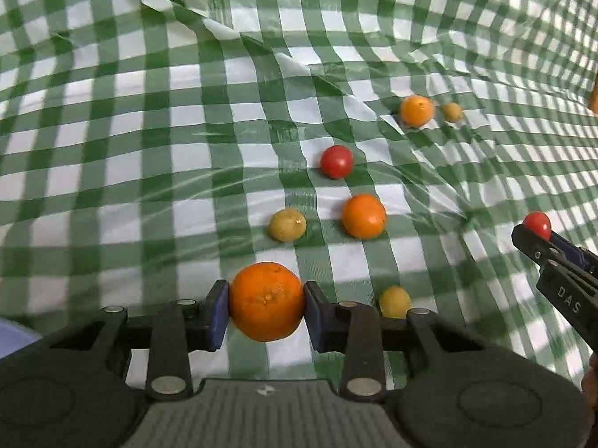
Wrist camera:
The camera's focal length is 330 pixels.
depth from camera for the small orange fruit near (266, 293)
I'd say 127 mm.
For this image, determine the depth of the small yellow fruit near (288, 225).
Estimated at 257 mm.
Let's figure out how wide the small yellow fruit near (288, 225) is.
30 mm wide.
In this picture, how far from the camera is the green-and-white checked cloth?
The camera is 333 mm from the green-and-white checked cloth.
